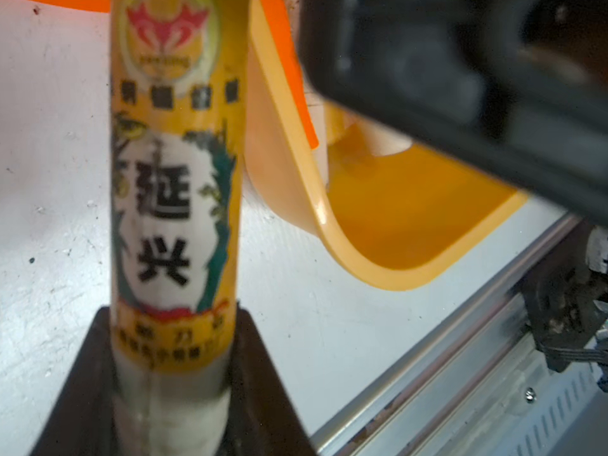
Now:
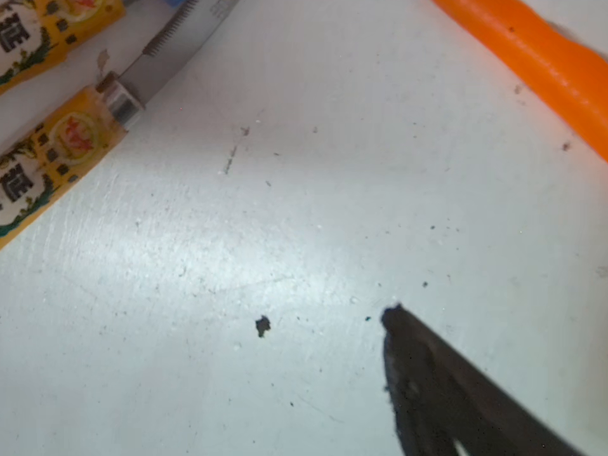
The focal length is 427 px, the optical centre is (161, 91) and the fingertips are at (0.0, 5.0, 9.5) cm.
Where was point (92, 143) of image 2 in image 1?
out of view
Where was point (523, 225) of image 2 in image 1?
[44, 90]
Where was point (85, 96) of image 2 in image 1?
out of view
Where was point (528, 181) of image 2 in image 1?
[24, 54]
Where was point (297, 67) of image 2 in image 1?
out of view
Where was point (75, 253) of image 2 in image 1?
out of view
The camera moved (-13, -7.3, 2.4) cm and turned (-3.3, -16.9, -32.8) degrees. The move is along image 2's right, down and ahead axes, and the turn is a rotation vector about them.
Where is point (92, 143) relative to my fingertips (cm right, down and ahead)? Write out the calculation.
In image 1: out of view, so can't triangulate
Estimated depth ≈ 13.2 cm
Right of the camera = (x - centre x) × depth / focal length = (92 - 161) × 13.2 / 427 = -2.1 cm
Down from the camera = (y - centre y) × depth / focal length = (143 - 91) × 13.2 / 427 = 1.6 cm
From the fingertips = (right, down, depth) - fingertips = (-2.1, 1.6, 13.2) - (0.0, 5.0, 9.5) = (-2.1, -3.4, 3.7) cm
Between the fingers? no
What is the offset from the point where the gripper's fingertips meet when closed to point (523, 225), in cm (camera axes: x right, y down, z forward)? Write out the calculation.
In image 1: (44, 90)
Lens distortion: small
With the camera's turn undone = (44, 90) rotated by (3.3, 16.9, 32.8) degrees = (191, 40)
Parallax in x = 191 - 523 = -332 px
Pixels from centre = 191 - 161 = 30 px
Depth = (focal length × move right - pixels from centre × move ahead) / parallax = (427 × (-13) - 30 × 2.4) / (-332) = (-5551 - 72) / (-332) = -5623 / (-332) = 16.9 cm
Right of the camera ≈ 14.4 cm
Down from the camera ≈ 5.0 cm
From the fingertips = (right, down, depth) - fingertips = (14.4, 5.0, 16.9) - (0.0, 5.0, 9.5) = (14.4, 0.0, 7.4) cm
Between the fingers? no
